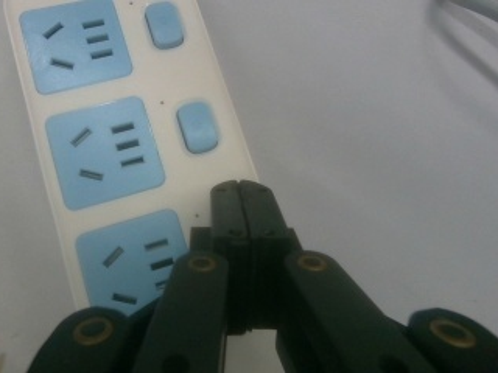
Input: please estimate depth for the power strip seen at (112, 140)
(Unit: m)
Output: It's roughly 0.115 meters from the lens.
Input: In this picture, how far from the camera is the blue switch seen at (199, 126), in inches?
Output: Somewhere near 4.7 inches.
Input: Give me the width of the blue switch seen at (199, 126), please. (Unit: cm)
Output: Around 1.2 centimeters across.
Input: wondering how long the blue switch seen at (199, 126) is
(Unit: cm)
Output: I'd put the blue switch seen at (199, 126) at 1.8 centimeters.
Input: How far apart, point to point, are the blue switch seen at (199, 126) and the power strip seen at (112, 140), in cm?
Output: About 3.0 centimeters apart.
